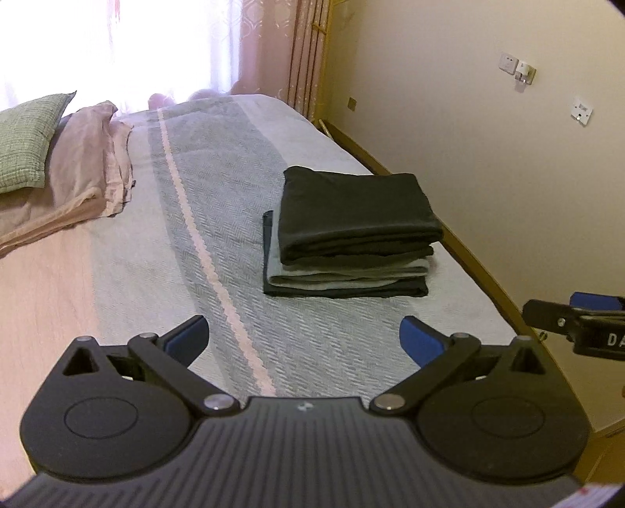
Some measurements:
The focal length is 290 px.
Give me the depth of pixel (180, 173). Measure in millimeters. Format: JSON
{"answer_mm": 777}
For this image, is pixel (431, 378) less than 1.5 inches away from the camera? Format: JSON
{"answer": false}
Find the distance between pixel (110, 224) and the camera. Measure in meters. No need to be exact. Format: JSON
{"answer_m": 0.62}
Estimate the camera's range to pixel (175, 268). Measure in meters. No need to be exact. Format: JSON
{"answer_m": 0.57}
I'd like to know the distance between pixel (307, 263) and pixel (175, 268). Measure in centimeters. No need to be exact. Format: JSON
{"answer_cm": 29}
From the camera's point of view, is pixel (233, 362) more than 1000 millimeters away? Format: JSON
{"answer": false}
